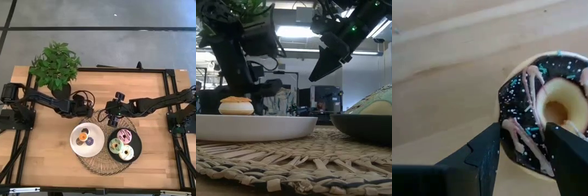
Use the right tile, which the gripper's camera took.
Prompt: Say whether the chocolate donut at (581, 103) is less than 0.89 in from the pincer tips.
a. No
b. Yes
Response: a

